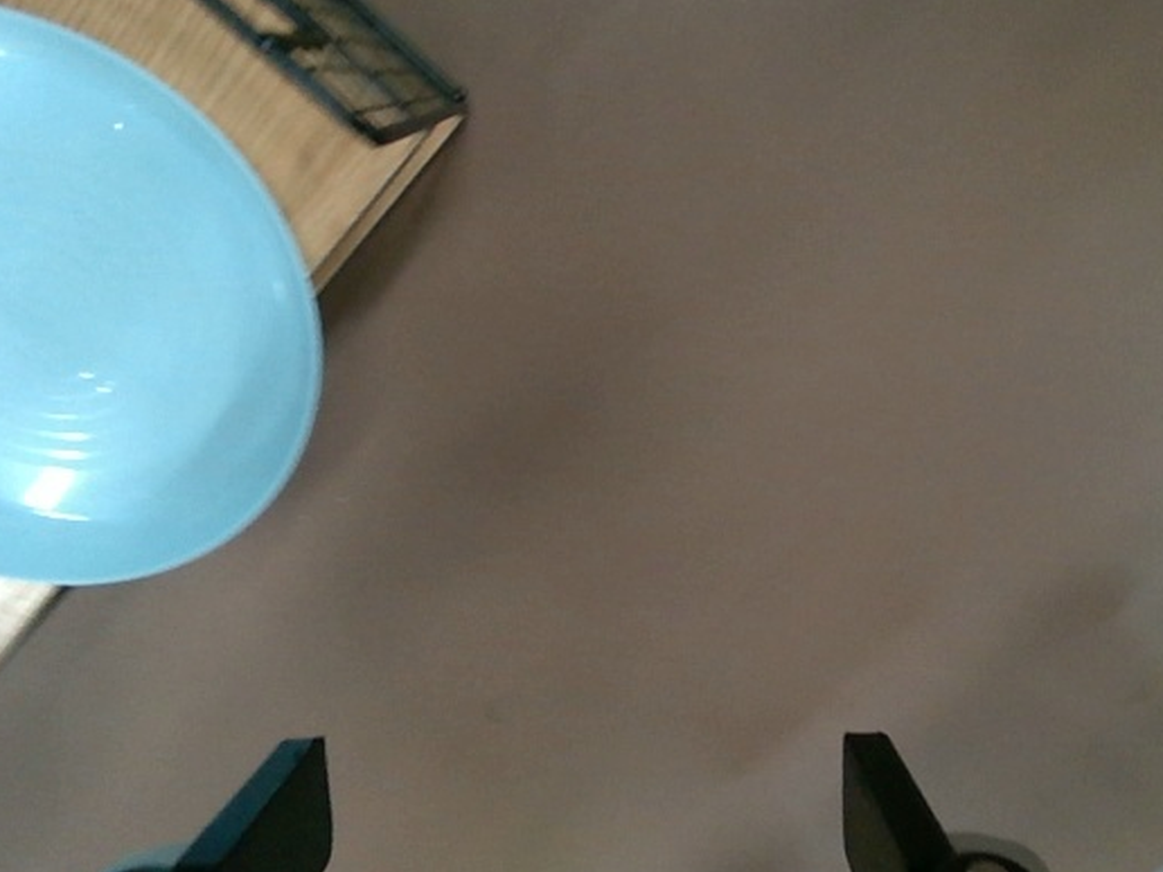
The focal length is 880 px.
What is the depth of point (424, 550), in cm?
51.4
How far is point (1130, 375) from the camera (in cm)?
50.7
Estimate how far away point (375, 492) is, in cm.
49.6
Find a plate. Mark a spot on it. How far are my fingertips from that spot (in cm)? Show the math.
Where the fingertips would meet: pixel (585, 749), depth ≈ 16.4 cm
Plate: pixel (120, 339), depth ≈ 30.0 cm
Forward = object depth - fingertip depth = 30.0 - 16.4 = 13.6 cm
Right of the fingertips ≈ -17.0 cm
Down from the fingertips ≈ -9.2 cm
Distance = √(forward² + right² + down²) = √(13.6² + (-17.0)² + (-9.2)²) = 23.6 cm
